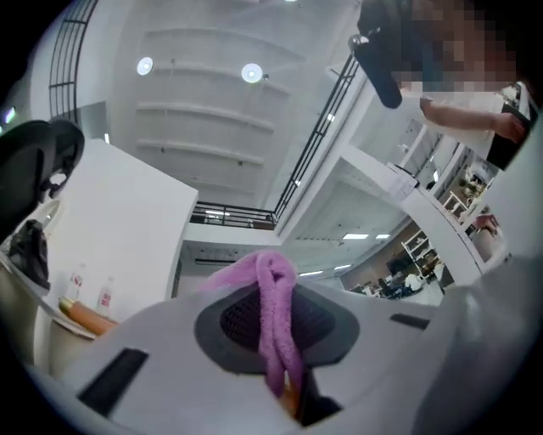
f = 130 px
Question: Is the surface at (366, 225) less than 8 metres from the camera?
Answer: yes

Question: Tell me the distance between the camera and the surface at (264, 177). A rough figure will do.
Answer: roughly 4.8 metres

Question: Kindly provide the distance between the surface at (254, 194) and the surface at (209, 194). A rough figure will do.
Answer: roughly 2.0 metres

Question: Compare the surface at (264, 156) with the surface at (254, 194): which one is closer to the camera?
Answer: the surface at (264, 156)

Question: What depth would a depth sensor at the camera report for the surface at (209, 194)? A rough figure will do.
Answer: roughly 5.1 metres

